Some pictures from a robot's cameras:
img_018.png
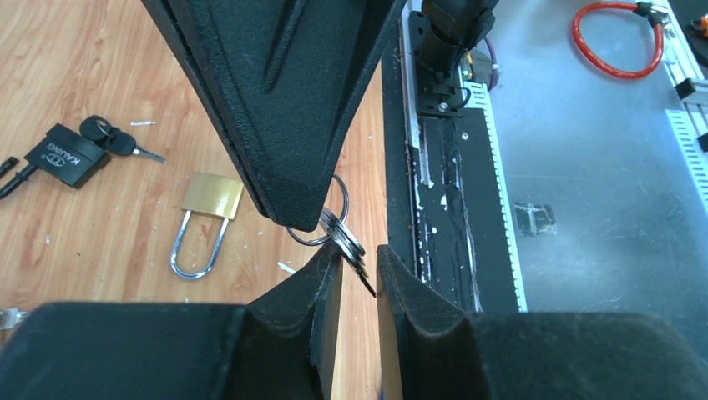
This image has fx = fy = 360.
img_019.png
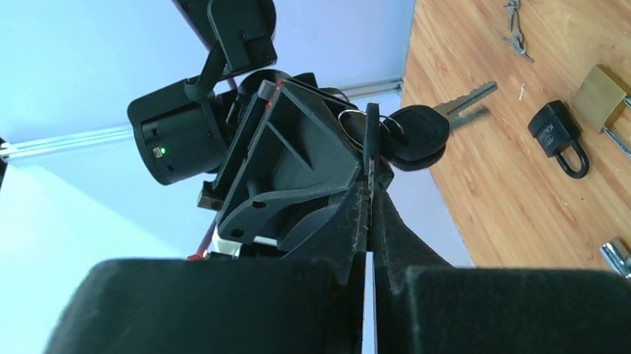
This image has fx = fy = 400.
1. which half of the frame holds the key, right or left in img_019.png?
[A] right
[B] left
[A] right
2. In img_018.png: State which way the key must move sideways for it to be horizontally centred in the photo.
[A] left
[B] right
[B] right
